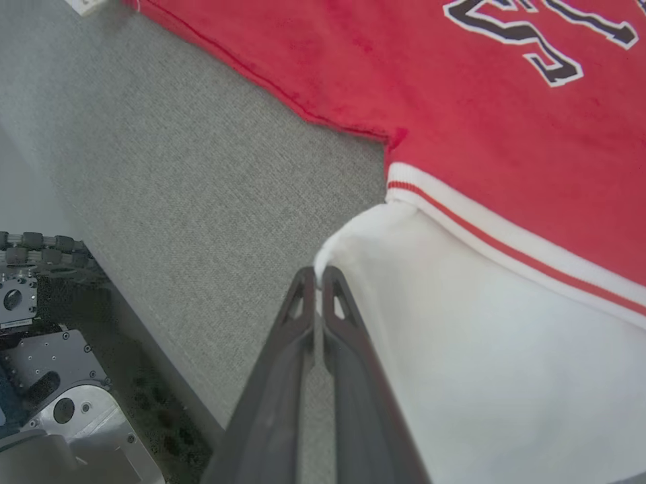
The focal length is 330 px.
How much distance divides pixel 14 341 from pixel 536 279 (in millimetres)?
500

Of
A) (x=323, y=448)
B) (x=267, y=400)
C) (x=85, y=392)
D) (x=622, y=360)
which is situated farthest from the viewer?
(x=85, y=392)

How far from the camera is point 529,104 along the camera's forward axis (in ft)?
0.454

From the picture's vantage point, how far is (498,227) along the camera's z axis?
0.126 metres

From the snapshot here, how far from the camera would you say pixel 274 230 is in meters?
0.156

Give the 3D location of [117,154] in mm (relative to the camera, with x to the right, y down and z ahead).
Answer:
(-113, -48, 182)

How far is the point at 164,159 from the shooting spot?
0.173 m

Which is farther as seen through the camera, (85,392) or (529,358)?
(85,392)

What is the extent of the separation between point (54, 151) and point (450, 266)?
23.2 cm

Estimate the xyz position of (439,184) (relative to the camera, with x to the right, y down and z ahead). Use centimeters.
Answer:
(4.6, -2.3, 13.1)

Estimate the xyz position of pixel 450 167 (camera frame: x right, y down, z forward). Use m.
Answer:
(0.052, -0.031, 0.133)

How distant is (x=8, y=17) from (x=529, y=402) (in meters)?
0.380

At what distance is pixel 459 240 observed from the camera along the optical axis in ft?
0.432

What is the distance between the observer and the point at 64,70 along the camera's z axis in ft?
0.649

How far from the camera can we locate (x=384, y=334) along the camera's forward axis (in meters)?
0.132

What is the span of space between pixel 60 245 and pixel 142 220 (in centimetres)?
29.0

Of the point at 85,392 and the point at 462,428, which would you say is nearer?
the point at 462,428

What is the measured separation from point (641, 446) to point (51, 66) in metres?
0.353

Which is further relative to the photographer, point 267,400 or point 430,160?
point 430,160

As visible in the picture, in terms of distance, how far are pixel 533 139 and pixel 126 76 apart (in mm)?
210

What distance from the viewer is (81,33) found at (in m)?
0.197

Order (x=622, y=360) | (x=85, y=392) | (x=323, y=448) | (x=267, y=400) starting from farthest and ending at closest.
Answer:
1. (x=85, y=392)
2. (x=323, y=448)
3. (x=622, y=360)
4. (x=267, y=400)

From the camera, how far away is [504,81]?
141mm
